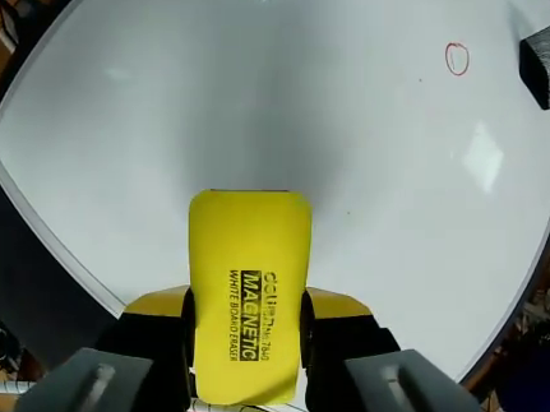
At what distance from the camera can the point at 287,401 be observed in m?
0.095

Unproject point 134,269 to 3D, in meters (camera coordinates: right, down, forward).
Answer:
(-0.100, 0.049, 0.173)

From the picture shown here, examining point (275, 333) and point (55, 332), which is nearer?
point (275, 333)

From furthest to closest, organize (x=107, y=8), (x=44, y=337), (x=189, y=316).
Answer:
1. (x=44, y=337)
2. (x=107, y=8)
3. (x=189, y=316)

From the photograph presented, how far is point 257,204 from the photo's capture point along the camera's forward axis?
0.315 ft

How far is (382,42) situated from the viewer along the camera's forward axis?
17.1 centimetres

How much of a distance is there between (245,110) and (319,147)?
55 millimetres

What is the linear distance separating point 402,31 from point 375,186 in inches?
5.29

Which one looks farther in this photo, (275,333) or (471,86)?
(471,86)

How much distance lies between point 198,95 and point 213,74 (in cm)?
1.8

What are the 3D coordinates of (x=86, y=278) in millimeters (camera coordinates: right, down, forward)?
(-146, 63, 170)

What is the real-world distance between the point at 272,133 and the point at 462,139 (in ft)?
0.541

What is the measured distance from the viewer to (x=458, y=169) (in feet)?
0.613

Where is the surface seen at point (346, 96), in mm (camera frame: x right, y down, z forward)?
(52, -75, 173)

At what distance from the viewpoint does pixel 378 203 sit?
0.599ft

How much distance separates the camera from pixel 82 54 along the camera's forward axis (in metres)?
0.150

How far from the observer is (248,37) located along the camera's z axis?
0.162 meters

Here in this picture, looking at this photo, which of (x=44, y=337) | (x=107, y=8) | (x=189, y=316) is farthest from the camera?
(x=44, y=337)

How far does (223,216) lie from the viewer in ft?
0.310

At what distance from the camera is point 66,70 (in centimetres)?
15.0

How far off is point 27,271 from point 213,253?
0.731 feet

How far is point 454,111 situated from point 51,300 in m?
0.391

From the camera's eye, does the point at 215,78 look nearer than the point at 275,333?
No
